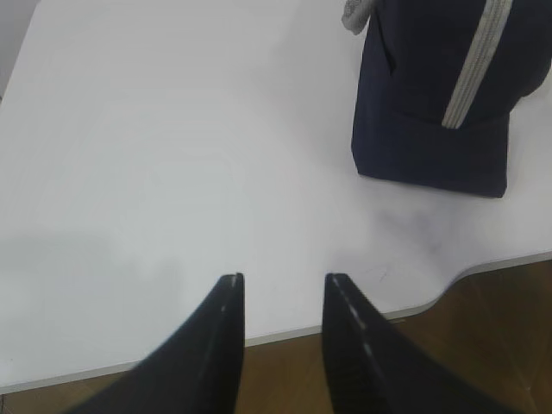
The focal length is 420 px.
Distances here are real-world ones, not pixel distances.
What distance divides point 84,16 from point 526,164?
2.074 ft

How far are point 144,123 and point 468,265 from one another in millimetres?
375

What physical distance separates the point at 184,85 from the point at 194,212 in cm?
19.8

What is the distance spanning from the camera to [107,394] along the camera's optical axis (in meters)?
0.065

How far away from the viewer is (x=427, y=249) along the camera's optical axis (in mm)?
377

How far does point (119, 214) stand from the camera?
0.424 metres

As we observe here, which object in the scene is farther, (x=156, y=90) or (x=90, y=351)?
(x=156, y=90)

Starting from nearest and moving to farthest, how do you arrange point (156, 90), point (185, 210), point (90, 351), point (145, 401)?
point (145, 401) < point (90, 351) < point (185, 210) < point (156, 90)

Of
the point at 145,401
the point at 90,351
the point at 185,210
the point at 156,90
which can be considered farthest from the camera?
the point at 156,90

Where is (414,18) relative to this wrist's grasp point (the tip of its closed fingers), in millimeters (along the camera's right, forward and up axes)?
(90, 167, 152)

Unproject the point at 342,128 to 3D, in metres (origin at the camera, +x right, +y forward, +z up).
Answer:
(0.074, 0.473, 0.072)

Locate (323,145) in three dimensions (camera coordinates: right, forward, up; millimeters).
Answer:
(51, 459, 52)

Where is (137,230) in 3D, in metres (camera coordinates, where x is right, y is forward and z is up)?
(-0.134, 0.410, -0.036)

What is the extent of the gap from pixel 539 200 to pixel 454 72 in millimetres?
183

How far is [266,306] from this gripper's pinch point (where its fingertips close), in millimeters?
244

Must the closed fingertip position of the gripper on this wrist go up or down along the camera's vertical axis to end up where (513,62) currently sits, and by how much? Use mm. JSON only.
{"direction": "up", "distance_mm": 123}

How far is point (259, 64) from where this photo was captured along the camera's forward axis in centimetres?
55.2

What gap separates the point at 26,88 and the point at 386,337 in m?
0.607

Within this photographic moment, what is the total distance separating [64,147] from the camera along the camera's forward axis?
0.485 m

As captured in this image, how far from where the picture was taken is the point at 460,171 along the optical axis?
0.376 meters

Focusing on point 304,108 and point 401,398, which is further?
point 304,108

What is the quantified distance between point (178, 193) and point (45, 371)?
0.189 metres

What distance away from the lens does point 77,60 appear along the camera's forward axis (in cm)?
58.5

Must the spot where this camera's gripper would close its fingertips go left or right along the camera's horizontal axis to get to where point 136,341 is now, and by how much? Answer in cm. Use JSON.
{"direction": "left", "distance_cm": 11.6}

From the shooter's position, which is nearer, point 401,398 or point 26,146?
point 401,398

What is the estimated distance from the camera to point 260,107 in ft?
1.651

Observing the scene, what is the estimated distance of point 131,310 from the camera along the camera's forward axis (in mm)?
362
